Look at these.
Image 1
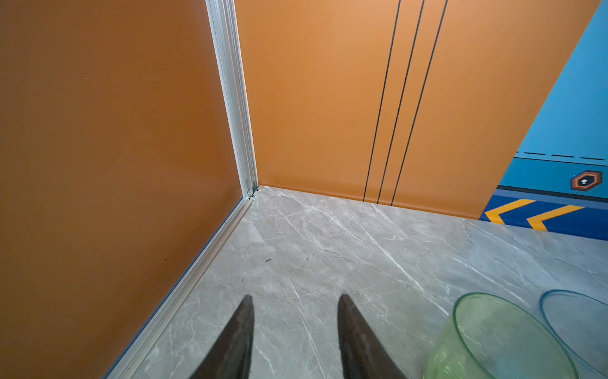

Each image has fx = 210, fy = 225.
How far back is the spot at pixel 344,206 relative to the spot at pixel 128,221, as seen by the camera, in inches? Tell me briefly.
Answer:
Around 8.7in, I think.
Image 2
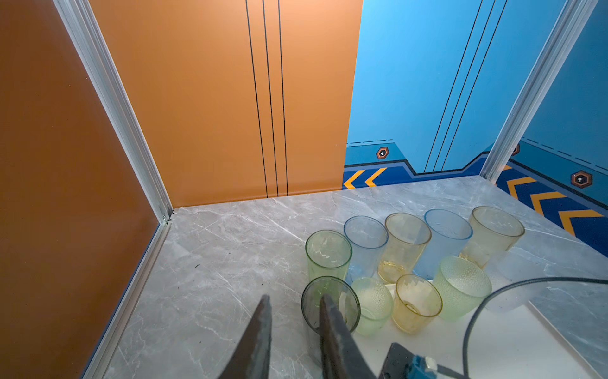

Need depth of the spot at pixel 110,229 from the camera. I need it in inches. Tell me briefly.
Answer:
Approximately 19.5in.
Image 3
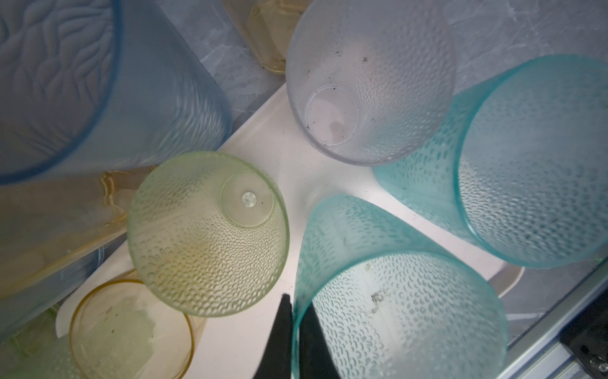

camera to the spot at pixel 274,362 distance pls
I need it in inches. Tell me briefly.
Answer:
2.4in from the camera.
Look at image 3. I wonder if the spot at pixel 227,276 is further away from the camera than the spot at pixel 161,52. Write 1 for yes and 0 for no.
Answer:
1
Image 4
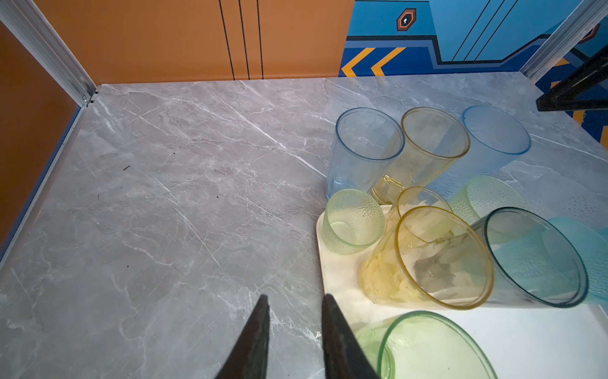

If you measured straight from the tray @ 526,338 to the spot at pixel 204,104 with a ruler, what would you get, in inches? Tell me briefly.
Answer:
Around 25.3in, point to point.
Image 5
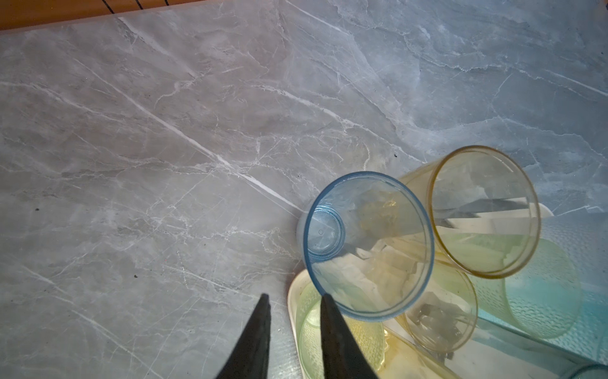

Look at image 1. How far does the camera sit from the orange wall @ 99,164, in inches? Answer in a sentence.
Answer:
Its depth is about 11.0in.
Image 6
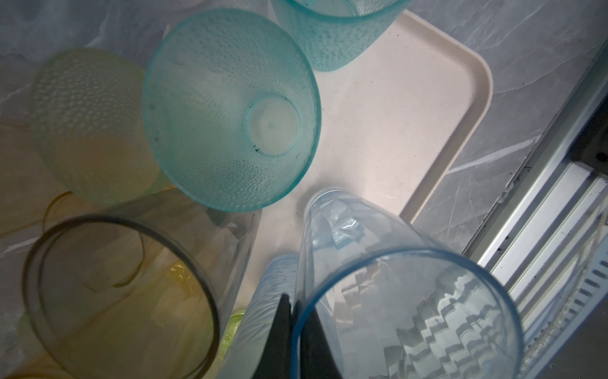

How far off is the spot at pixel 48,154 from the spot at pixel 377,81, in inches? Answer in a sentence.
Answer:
It's about 9.1in.
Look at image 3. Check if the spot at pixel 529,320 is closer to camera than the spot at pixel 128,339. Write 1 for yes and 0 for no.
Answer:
0
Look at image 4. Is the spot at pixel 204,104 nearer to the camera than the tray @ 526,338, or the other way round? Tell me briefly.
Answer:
The tray @ 526,338, I think.
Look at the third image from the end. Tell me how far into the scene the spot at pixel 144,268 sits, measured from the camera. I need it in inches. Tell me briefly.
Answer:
Around 11.7in.
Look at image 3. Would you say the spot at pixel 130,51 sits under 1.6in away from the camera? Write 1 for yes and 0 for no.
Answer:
0
